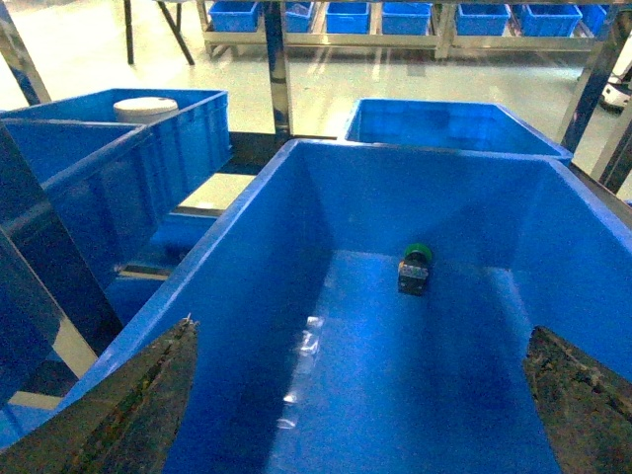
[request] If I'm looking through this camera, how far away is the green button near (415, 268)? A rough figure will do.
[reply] Measured from the camera, the green button near (415, 268) is 54 centimeters away.
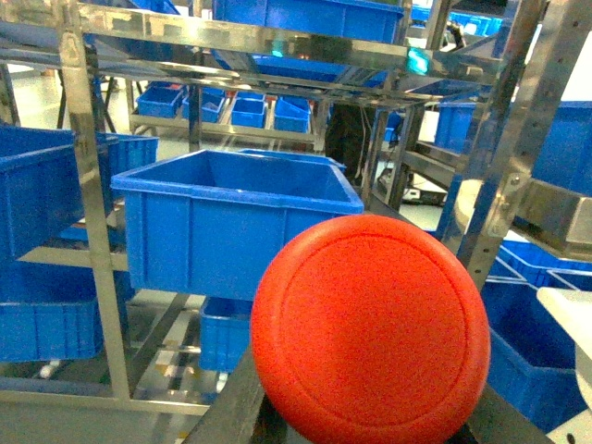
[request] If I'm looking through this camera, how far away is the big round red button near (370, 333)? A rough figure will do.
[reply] Measured from the camera, the big round red button near (370, 333) is 6 centimeters away.
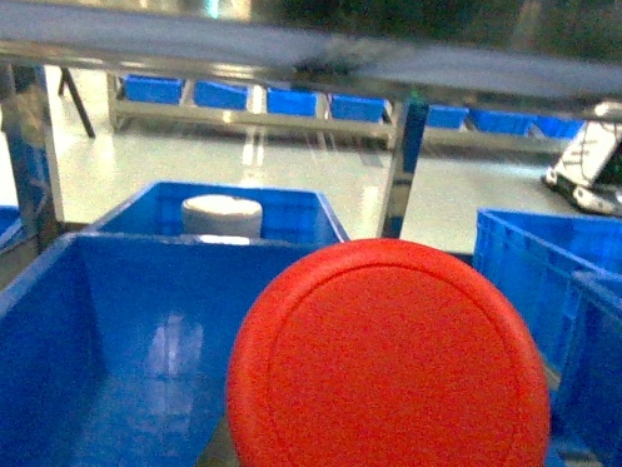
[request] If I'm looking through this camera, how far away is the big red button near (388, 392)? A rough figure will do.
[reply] Measured from the camera, the big red button near (388, 392) is 6 centimeters away.
